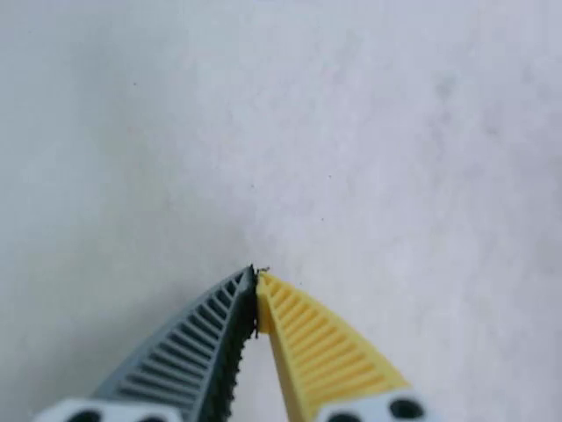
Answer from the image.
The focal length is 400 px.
Query: Is it the case that the surface at [153, 74] lies farther from the camera than the surface at [335, 262]? Reply YES or NO.
Result: YES.
Query: Is it the case that the surface at [126, 368] lies farther from the camera than the surface at [541, 236]? Reply YES or NO.
Result: NO.
Query: Is it the case that the surface at [274, 338] lies farther from the camera than the surface at [481, 391]? Reply YES or NO.
Result: NO.
Query: From the viewpoint of this shot, is the surface at [464, 216] under 3 in away? Reply YES or NO.
Result: NO.
